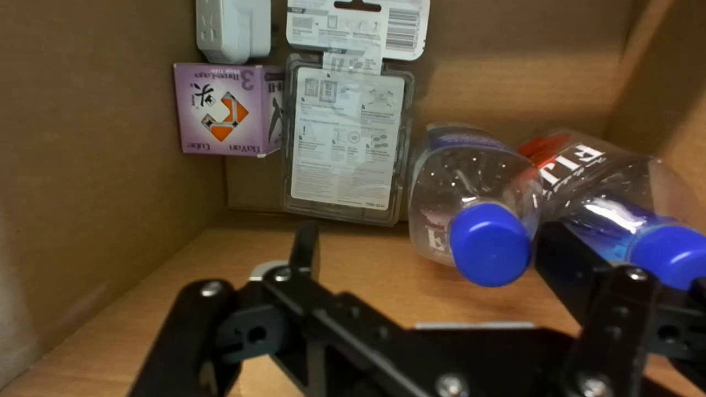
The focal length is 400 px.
(1) Would 'it's to the left of the purple cube package near (229, 95)' be a correct hint for locating the bottle near (476, 182) in this photo?
Solution: no
(2) Which way would a fan aimed from the bottle near (476, 182) at the purple cube package near (229, 95) push the air, right or left as seen by the camera?
Solution: left
(3) Rotating the picture 90 degrees counterclockwise, which would sit farther right, the white adapter near (234, 21) or the bottle near (476, 182)?
Solution: the bottle
